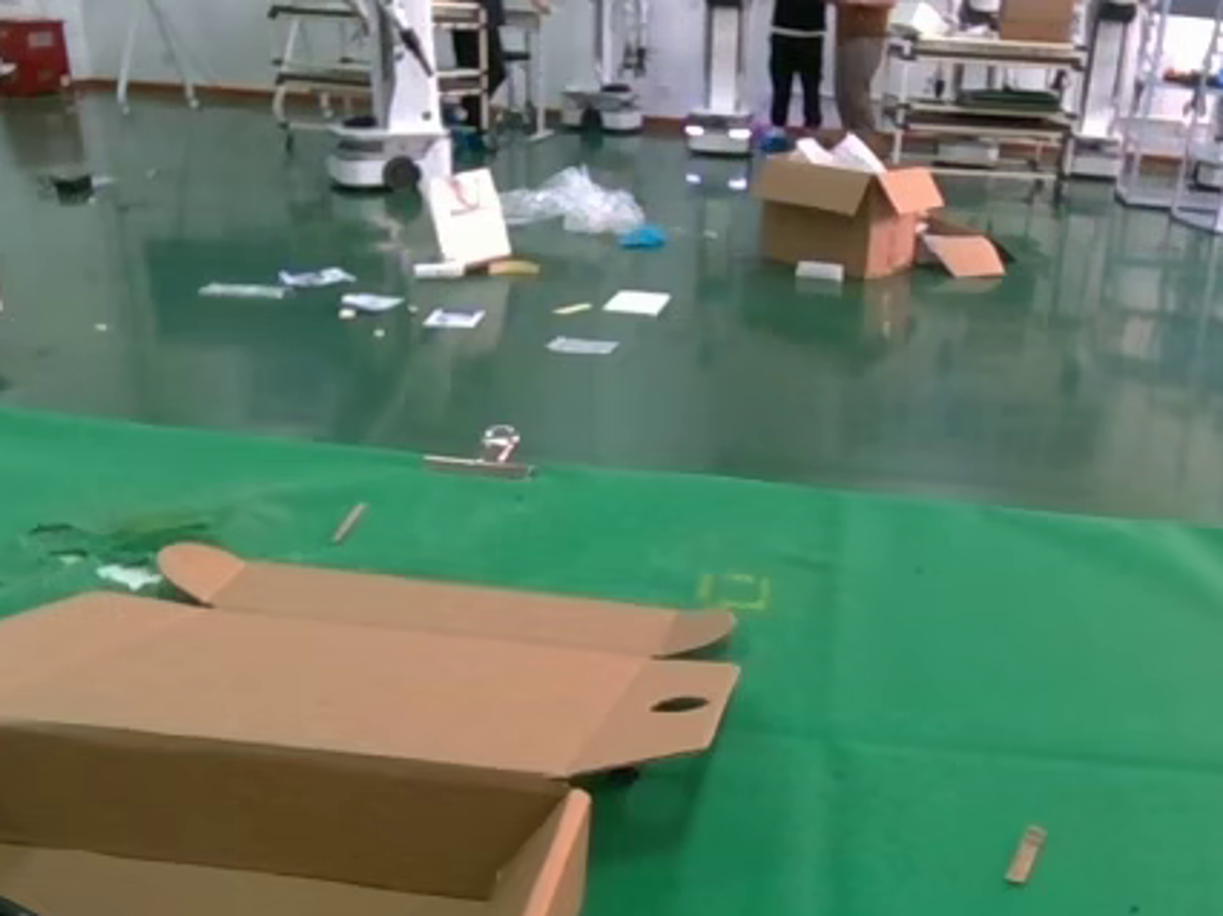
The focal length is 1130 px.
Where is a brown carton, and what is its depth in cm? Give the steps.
Location: (839, 216)
Endpoints: (762, 212), (916, 226)
Span in the image = sqrt((916 - 762)**2 + (226 - 212)**2) = 155 px
Actual span ~ 59.8 cm
Depth = focal length * actual span / span in the image = 1130 * 59.8 / 155 = 436.0 cm
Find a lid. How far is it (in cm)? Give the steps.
Location: (219, 581)
Endpoints: (163, 571), (718, 641)
Span in the image = sqrt((718 - 163)**2 + (641 - 571)**2) = 559 px
Actual span ~ 29.4 cm
Depth = focal length * actual span / span in the image = 1130 * 29.4 / 559 = 59.4 cm
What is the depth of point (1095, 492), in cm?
268.5
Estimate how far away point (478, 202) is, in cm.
392.4
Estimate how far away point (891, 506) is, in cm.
74.1
